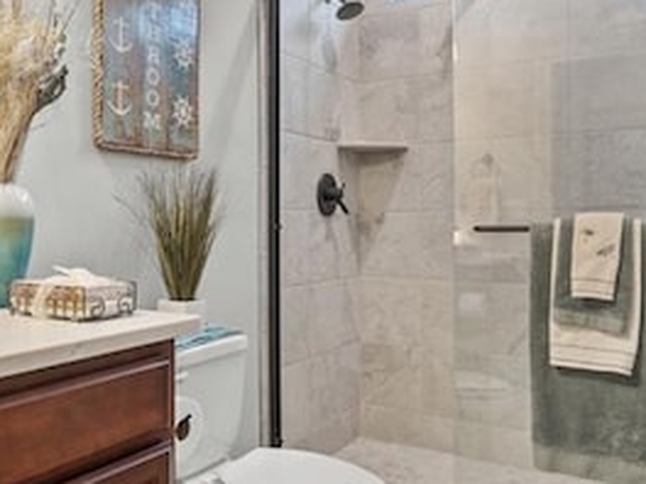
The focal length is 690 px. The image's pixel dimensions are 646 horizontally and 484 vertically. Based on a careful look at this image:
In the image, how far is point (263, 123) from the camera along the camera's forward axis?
8.46 feet

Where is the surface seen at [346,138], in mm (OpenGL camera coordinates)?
(85, 465, -3093)

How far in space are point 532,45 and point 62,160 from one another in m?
1.85

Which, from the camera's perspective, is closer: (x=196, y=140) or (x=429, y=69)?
(x=196, y=140)

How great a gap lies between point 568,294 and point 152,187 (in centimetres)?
136

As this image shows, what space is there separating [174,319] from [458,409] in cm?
185

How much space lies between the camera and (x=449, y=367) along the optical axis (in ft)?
9.97

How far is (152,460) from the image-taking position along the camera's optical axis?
1166 millimetres

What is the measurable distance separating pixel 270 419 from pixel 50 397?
5.66 feet

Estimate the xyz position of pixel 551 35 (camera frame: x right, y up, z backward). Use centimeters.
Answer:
(84, 78, -269)

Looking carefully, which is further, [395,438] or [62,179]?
[395,438]

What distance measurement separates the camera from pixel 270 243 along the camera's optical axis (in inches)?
102

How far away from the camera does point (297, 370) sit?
2.74 meters

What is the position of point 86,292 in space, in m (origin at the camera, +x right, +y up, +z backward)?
(-0.42, -0.09, -1.19)

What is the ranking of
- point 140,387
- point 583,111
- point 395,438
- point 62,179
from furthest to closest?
point 395,438 → point 583,111 → point 62,179 → point 140,387

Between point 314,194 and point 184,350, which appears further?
point 314,194

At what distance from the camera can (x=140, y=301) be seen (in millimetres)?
2007

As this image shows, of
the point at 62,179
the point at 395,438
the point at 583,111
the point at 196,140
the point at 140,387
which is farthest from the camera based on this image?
the point at 395,438

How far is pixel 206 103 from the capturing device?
2.27 m

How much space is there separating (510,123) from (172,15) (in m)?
1.37

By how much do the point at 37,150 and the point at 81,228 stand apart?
24cm

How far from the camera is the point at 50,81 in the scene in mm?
1411

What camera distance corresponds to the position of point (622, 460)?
2217mm
